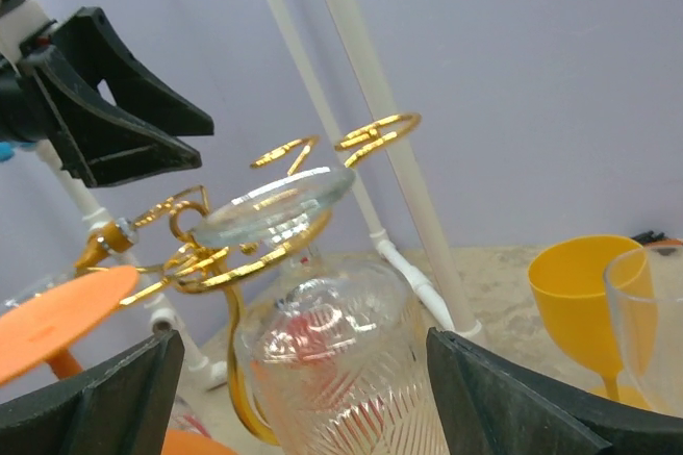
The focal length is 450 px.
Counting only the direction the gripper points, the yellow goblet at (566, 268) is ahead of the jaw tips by 165 millimetres.
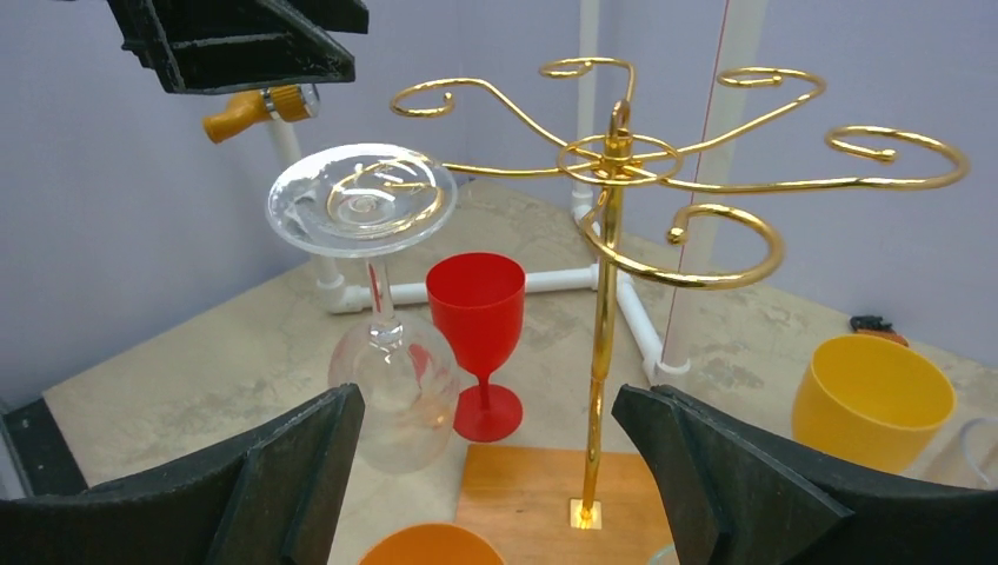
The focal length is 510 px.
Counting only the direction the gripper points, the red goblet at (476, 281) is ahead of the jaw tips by 243 millimetres.
